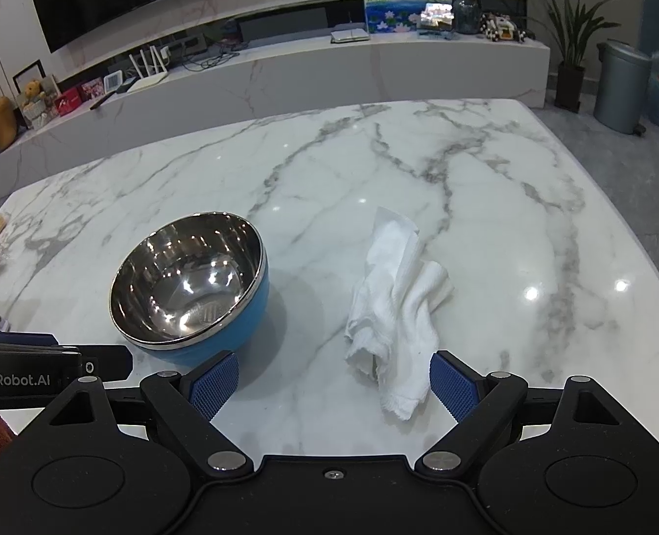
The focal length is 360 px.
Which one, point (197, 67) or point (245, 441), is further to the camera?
point (197, 67)

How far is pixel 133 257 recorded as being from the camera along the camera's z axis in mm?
267

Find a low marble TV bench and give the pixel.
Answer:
(288, 71)

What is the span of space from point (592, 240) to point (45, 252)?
27.64 inches

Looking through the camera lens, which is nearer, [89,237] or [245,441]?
[245,441]

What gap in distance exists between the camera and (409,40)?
1207 millimetres

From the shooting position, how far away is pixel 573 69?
1182 mm

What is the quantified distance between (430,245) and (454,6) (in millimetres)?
1460

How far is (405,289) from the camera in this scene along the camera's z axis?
26.7 cm

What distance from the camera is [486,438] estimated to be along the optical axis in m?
0.061

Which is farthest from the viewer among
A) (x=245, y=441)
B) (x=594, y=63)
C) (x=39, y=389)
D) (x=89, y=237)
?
(x=594, y=63)

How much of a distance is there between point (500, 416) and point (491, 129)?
49.7 centimetres

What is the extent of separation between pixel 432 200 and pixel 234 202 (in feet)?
0.736

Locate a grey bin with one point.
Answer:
[623, 85]

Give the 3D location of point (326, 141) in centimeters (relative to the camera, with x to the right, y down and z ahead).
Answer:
(-0.5, -17.5, 48.6)

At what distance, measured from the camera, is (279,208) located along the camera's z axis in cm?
39.6

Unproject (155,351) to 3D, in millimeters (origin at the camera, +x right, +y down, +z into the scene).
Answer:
(-112, 54, 213)

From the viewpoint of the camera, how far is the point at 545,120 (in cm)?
127.5

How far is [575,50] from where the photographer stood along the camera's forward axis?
3.704 ft
